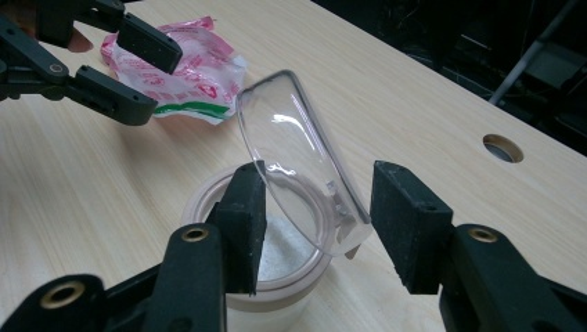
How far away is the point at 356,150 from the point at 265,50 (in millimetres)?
219

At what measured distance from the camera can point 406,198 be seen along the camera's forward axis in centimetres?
7.8

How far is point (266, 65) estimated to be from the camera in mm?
418

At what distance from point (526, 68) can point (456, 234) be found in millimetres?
1685

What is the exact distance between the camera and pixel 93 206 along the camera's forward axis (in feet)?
0.809

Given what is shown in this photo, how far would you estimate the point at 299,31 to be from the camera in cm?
50.0

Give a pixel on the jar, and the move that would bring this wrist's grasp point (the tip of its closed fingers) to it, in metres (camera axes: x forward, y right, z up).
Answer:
(200,198), offset (0.046, -0.058, -0.011)

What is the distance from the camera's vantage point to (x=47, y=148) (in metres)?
0.279

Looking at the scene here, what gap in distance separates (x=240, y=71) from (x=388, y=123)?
0.189 meters

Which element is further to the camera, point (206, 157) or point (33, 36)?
point (206, 157)

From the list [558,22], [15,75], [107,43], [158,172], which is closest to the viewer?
[15,75]

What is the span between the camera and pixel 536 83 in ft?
4.839

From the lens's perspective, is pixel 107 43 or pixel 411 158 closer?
pixel 411 158

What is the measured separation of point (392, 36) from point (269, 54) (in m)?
1.578

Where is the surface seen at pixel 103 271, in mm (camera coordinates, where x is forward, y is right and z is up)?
(215, -137, -77)

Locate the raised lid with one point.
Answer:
[291,139]

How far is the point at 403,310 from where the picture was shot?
0.226 m

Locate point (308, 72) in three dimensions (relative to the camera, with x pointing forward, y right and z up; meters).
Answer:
(0.421, 0.021, 0.130)

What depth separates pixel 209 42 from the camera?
0.374 meters
